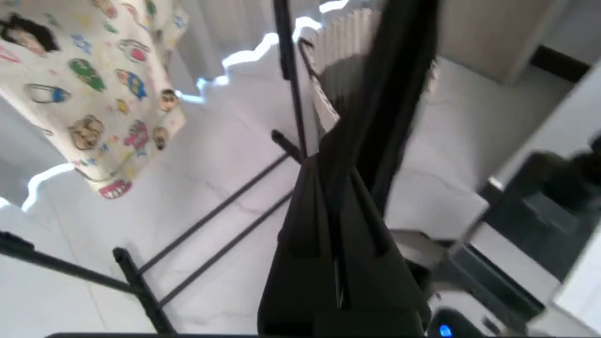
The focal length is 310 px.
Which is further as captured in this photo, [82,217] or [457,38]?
[457,38]

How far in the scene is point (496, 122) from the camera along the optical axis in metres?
1.222

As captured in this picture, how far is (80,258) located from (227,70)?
98.8 centimetres

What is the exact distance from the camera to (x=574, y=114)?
0.755 m

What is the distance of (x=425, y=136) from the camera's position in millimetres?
1208

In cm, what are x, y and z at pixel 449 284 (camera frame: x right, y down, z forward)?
(24.2, 18.2, 48.9)

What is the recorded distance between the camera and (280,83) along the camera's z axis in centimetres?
141.1

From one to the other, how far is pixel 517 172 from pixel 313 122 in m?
0.822

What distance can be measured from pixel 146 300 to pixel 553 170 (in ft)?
3.477

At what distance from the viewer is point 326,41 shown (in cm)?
95.7

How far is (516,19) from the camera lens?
1176 mm

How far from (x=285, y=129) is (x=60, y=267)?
0.854 meters

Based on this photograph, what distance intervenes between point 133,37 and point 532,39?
1.384 meters

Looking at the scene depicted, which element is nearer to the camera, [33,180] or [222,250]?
[222,250]

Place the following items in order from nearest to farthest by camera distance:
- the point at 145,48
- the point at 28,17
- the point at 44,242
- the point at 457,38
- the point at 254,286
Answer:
the point at 28,17 → the point at 145,48 → the point at 254,286 → the point at 44,242 → the point at 457,38

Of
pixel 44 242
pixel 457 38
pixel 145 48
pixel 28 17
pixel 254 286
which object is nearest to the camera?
pixel 28 17

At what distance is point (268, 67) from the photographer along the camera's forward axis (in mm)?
1471

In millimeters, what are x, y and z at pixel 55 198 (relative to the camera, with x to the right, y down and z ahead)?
(-944, 109, 1185)

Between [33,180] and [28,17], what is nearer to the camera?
[28,17]

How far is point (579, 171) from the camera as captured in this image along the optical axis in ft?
1.475

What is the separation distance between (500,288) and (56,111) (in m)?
0.658

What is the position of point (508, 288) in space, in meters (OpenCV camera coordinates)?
(0.314, 0.177, 0.454)

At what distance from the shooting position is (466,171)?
3.661 feet
